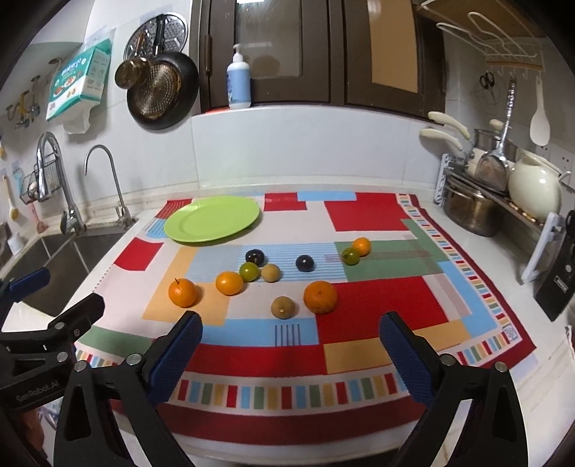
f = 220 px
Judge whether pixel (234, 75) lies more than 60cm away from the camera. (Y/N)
N

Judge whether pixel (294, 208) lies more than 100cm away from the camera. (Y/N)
N

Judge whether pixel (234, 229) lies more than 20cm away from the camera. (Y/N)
Y

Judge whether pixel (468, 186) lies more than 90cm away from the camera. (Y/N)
N

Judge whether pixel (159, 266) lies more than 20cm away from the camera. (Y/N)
Y

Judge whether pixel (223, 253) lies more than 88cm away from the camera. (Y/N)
N

